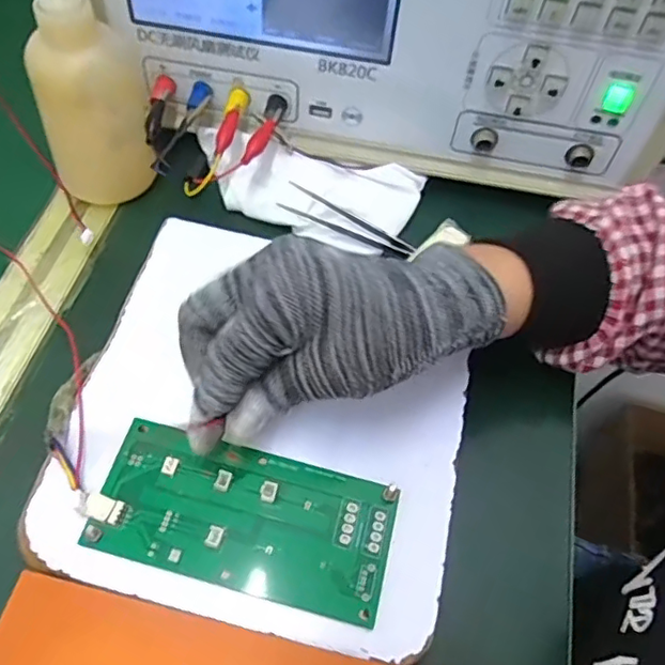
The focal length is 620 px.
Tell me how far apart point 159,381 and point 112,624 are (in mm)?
119

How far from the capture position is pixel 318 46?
373 mm

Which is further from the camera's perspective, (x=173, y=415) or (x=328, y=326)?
(x=173, y=415)

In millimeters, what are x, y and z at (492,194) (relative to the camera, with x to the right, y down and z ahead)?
(105, -91, 417)

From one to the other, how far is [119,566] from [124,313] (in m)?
0.138

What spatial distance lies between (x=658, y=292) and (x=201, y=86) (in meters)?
0.292

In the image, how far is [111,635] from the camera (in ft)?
0.797

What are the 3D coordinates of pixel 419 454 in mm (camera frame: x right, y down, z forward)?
(43, 61, 306)

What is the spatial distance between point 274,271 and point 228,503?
112mm

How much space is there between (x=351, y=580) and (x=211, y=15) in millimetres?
322

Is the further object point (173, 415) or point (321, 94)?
point (321, 94)

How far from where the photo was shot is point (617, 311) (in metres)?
0.301

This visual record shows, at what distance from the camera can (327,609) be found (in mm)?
260

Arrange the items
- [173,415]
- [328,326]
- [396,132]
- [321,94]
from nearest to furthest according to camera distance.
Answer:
[328,326]
[173,415]
[321,94]
[396,132]

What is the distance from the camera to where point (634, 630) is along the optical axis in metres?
0.231

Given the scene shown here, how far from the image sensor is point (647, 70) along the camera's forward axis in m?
0.347

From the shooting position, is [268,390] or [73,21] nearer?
[268,390]

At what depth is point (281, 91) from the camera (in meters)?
0.399

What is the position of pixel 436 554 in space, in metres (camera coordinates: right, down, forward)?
(0.048, 0.101, 0.277)

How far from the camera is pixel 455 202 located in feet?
1.390

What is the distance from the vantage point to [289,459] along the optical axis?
0.973ft

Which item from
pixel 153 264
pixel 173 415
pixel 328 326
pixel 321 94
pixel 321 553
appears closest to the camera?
pixel 328 326

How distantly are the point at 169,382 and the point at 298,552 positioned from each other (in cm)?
11.0
